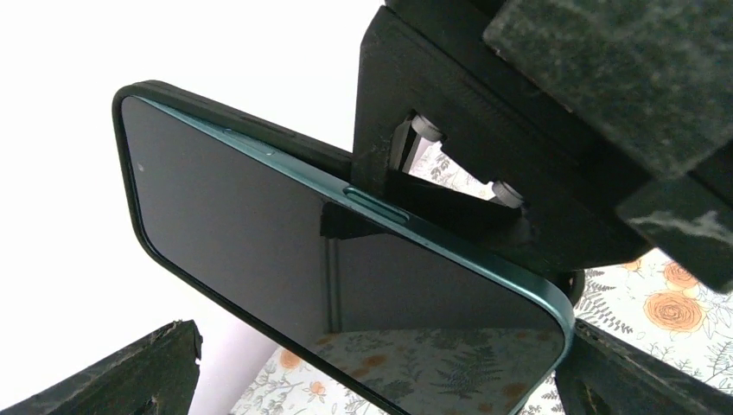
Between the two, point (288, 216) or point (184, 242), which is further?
point (184, 242)

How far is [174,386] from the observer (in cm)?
8.4

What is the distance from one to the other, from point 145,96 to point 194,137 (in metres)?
0.022

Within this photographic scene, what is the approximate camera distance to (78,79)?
31.3 cm

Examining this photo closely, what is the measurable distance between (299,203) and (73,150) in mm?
327

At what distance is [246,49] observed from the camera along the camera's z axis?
16.33 inches

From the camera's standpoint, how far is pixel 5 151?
29.0 centimetres

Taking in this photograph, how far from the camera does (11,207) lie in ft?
0.977

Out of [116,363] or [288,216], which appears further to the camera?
[288,216]

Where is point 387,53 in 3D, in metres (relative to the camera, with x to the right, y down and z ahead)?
(0.004, -0.028, 0.068)

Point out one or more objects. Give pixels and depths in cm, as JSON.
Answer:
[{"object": "teal phone", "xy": [328, 269], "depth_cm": 10.5}, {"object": "case", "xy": [216, 107], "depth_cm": 10.9}]

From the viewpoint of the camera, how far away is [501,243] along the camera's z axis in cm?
8.4

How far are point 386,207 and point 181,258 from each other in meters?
0.098

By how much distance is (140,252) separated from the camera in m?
0.371

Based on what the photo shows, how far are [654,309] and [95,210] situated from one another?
1.682 ft

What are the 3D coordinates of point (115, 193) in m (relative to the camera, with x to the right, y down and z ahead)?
(-0.236, -0.012, 0.347)

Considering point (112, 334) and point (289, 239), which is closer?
point (289, 239)

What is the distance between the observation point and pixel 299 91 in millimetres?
472
